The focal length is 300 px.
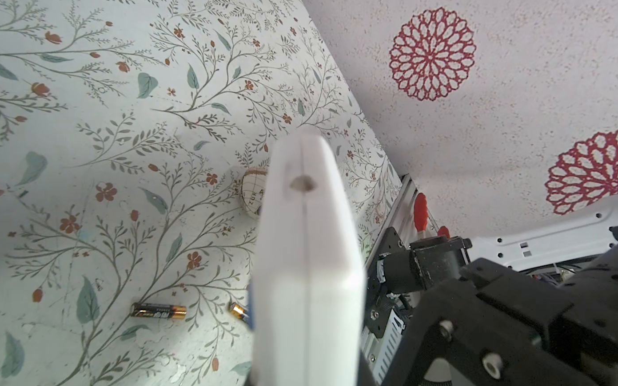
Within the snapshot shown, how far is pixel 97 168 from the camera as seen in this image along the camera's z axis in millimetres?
261

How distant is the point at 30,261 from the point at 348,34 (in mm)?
672

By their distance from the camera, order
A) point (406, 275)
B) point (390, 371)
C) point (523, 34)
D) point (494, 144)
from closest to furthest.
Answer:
1. point (390, 371)
2. point (406, 275)
3. point (523, 34)
4. point (494, 144)

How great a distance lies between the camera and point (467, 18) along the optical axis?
56.4 cm

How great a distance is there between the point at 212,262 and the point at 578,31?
67.0 cm

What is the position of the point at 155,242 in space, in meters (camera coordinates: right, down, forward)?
(-0.141, 0.042, 0.277)

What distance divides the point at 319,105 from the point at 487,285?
0.470 m

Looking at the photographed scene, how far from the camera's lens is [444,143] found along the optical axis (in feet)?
2.237

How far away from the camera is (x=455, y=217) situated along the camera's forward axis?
0.744m

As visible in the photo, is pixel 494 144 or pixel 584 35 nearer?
pixel 584 35

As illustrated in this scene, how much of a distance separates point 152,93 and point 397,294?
453mm

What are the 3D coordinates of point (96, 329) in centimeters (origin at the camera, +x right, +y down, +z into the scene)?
(-16.0, 9.6, 22.9)

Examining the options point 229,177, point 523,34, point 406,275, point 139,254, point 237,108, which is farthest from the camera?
point 523,34

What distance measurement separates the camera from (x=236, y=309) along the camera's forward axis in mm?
307

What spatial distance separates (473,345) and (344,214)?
98mm

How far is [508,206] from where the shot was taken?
2.213 ft

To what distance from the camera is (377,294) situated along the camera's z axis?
18.78 inches

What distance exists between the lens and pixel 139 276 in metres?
0.260

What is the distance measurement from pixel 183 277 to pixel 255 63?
317mm

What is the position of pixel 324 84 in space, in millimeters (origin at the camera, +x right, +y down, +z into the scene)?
(29, -206, 594)

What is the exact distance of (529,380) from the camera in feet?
0.305

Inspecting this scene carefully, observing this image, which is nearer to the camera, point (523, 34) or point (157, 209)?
point (157, 209)

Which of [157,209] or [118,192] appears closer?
[118,192]
